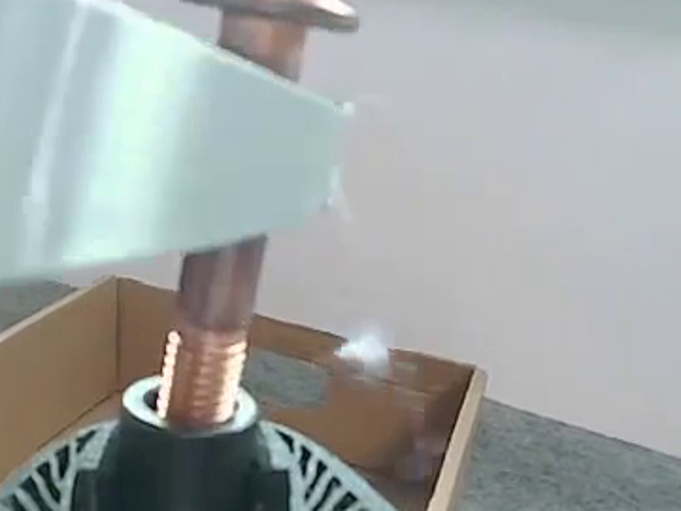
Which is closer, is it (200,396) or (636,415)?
(200,396)

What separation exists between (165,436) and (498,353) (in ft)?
1.288

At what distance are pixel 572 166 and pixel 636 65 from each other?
0.056m

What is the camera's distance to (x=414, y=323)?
497mm

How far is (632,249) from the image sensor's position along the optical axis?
44.3 cm

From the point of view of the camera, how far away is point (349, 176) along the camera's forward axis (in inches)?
18.98

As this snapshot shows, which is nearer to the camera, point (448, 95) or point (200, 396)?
point (200, 396)

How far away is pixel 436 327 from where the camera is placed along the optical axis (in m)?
0.493

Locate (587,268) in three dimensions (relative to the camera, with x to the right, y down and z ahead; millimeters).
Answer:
(129, 7, 453)

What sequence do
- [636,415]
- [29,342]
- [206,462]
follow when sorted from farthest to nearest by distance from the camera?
[636,415], [29,342], [206,462]

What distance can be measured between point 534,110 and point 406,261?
10.9cm

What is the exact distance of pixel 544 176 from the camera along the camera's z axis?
1.464 feet

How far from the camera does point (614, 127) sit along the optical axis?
0.427 m

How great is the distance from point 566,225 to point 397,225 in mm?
91

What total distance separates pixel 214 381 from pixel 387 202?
1.222ft

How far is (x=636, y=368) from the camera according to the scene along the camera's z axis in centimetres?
46.1

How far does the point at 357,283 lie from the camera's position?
50.1 centimetres

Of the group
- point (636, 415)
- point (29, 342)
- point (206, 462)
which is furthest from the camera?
point (636, 415)

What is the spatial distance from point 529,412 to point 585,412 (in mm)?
31

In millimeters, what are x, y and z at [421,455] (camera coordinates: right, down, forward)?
(38, 94, 397)

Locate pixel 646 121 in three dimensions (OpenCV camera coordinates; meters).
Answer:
(0.146, -0.064, 0.422)

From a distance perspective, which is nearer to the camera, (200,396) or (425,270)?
(200,396)

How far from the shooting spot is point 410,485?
1.309 feet
